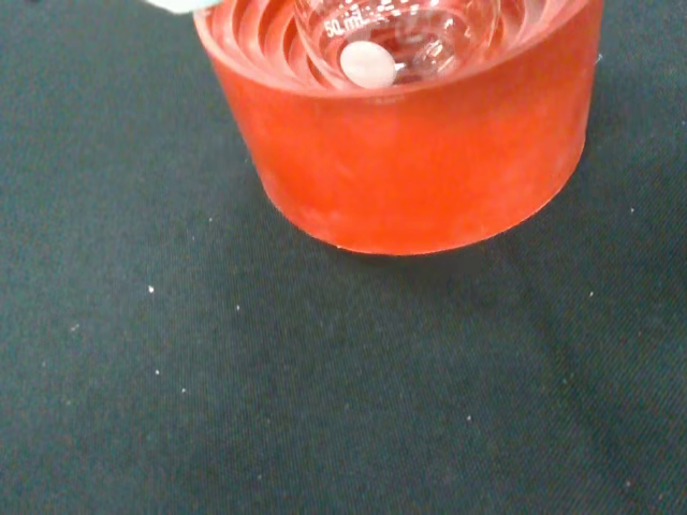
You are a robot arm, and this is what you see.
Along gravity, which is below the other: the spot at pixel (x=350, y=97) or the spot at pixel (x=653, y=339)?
The spot at pixel (x=653, y=339)
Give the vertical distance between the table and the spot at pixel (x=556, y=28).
~5 centimetres
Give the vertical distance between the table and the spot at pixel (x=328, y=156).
~3 centimetres
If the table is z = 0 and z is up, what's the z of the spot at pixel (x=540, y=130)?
~3 centimetres
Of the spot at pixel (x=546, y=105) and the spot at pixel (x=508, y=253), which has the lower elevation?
The spot at pixel (x=508, y=253)
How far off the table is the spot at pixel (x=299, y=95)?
~5 centimetres
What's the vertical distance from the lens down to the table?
~13 centimetres
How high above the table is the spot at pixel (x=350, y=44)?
~4 centimetres
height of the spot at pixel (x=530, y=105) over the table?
~4 centimetres
